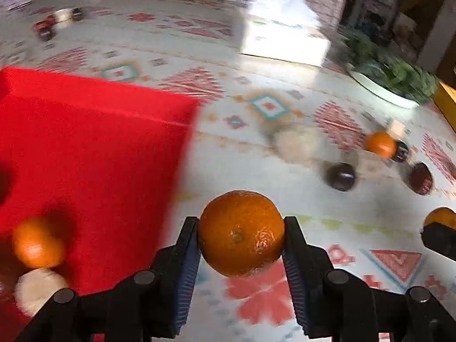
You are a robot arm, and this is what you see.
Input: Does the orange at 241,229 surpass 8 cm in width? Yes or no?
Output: No
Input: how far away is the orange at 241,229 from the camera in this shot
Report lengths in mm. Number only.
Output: 99
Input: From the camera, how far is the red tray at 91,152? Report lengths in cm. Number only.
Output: 20.8
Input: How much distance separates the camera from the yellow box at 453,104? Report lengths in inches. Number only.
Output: 17.6
